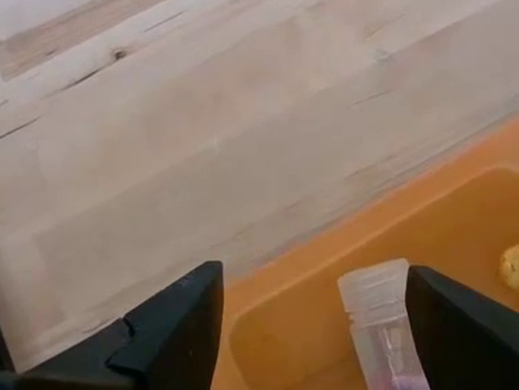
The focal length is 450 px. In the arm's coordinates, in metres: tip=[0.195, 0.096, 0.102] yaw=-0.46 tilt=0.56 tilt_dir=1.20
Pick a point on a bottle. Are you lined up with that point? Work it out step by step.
Bottle: at (374, 284)
Where the gripper would land: (315, 297)
Offset right in the picture ≈ 0.025 m
Offset up in the picture ≈ 0.004 m
Picture right, in the arm's axes = (cos(yaw), sin(yaw)) = (cos(-0.46), sin(-0.46)) = (0.896, -0.444)
Picture up, in the arm's axes = (-sin(yaw), cos(yaw)) = (0.444, 0.896)
Move = offset right × picture right + offset up × picture up = 0.025 × (0.896, -0.444) + 0.004 × (0.444, 0.896) = (0.024, -0.008) m
New position = tip + move = (0.195, 0.096) + (0.024, -0.008) = (0.219, 0.088) m
Length of the move = √(0.024² + (-0.008)²) = 0.025 m
Lined up (within 0.02 m)? 0.025 ≥ 0.02, so no
